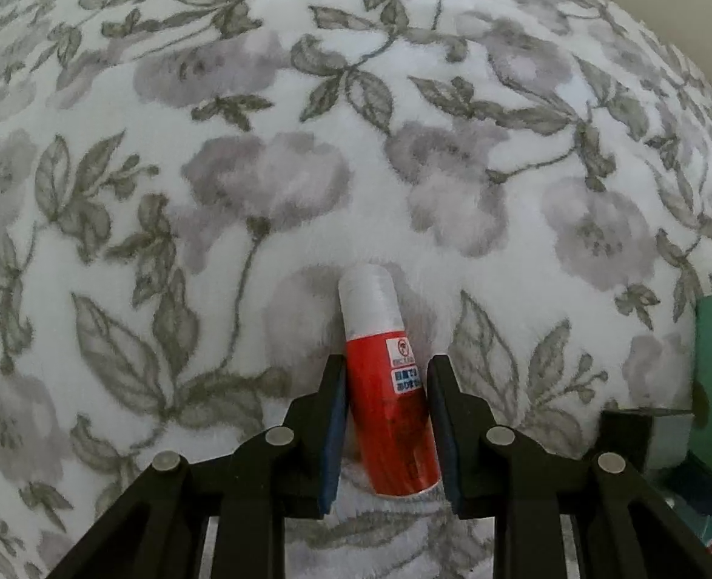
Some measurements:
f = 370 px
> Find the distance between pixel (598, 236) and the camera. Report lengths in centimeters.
About 15 cm
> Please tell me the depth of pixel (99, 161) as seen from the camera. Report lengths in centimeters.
About 13 cm
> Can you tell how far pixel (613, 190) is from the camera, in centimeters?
About 16 cm
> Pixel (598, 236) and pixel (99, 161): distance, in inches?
About 9 in
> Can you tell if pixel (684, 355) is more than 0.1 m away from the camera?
Yes
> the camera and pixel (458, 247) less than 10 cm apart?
No
